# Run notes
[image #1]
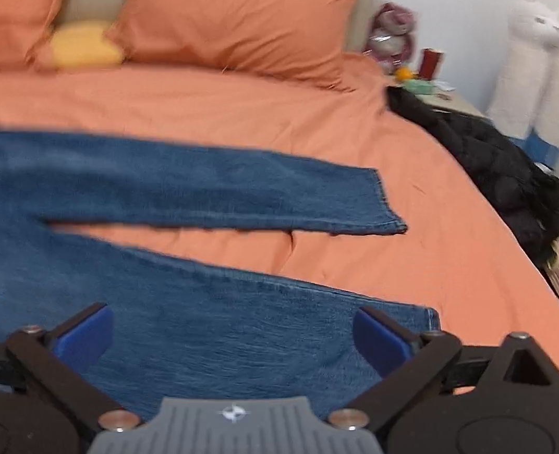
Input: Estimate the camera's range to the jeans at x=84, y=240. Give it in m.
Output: 0.430
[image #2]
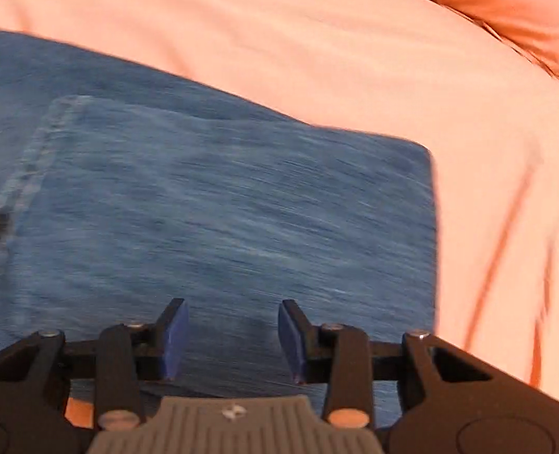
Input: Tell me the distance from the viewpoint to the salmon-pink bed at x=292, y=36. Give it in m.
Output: 0.398
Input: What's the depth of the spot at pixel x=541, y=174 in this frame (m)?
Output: 0.389
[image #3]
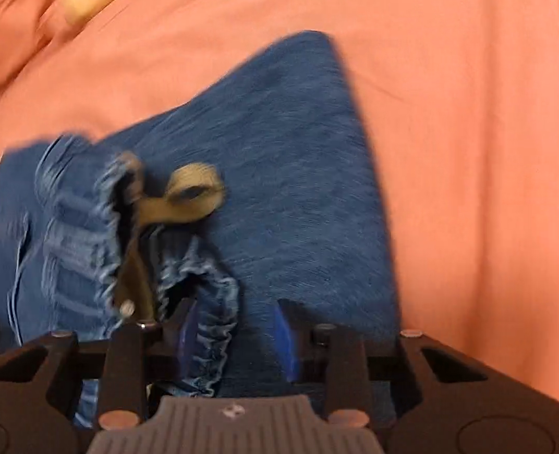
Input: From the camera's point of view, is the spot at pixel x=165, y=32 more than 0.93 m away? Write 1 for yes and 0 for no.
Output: 0
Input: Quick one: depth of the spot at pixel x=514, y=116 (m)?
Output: 0.176
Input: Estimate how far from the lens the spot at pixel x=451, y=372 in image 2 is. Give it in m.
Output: 0.080
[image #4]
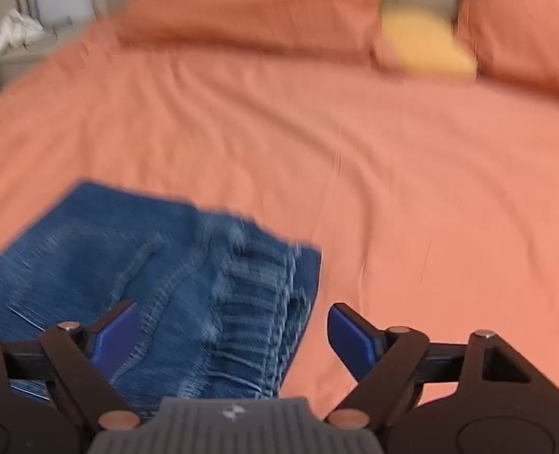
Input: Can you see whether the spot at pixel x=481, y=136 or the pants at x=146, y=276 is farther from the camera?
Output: spot at pixel x=481, y=136
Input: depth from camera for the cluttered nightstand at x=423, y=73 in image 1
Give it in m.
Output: 1.372
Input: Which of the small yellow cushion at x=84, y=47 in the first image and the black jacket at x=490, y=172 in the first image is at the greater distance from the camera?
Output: black jacket
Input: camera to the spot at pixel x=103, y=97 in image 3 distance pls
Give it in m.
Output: 0.376
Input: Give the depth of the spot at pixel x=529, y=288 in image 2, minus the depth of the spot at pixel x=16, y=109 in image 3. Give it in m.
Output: -0.214
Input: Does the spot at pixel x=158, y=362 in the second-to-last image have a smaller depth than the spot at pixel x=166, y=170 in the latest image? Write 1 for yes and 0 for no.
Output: 1
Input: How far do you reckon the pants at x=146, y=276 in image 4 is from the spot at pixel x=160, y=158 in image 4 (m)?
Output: 0.246
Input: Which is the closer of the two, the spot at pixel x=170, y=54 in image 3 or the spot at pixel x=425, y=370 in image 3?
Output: spot at pixel x=425, y=370 in image 3
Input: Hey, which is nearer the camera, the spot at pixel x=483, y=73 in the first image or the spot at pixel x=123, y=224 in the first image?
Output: spot at pixel x=123, y=224 in the first image
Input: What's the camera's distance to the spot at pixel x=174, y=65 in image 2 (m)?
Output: 0.339
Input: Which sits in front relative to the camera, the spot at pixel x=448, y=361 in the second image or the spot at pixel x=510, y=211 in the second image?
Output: spot at pixel x=448, y=361 in the second image
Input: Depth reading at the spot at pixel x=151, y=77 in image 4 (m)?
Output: 0.699
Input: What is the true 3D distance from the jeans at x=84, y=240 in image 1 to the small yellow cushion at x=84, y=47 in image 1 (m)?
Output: 0.700
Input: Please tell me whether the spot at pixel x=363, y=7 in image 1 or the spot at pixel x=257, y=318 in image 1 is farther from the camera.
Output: spot at pixel x=363, y=7 in image 1
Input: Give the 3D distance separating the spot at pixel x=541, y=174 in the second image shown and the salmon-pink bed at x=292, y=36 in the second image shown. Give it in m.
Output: 0.337
